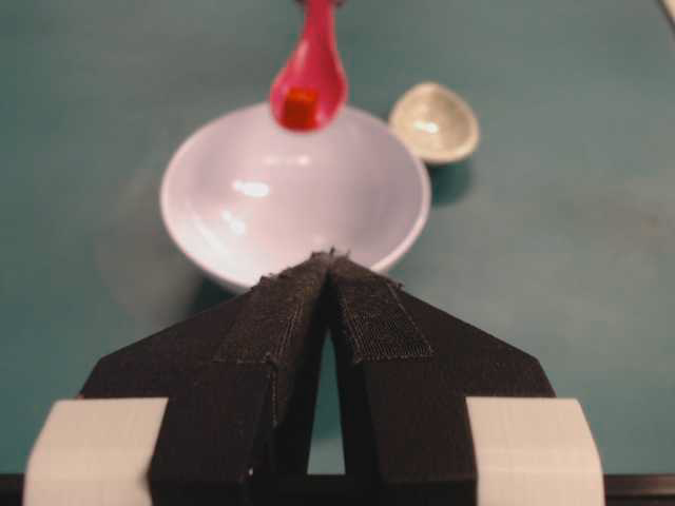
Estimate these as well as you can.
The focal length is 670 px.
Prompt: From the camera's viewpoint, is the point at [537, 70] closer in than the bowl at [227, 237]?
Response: Nope.

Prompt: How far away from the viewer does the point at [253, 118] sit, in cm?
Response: 41.1 centimeters.

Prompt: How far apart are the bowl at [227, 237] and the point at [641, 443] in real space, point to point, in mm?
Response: That's roughly 238 millimeters.

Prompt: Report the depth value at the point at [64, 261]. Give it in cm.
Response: 38.2 centimeters from the camera.

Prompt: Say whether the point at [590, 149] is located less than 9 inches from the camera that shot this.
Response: Nope.

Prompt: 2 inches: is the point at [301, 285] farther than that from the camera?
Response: Yep.

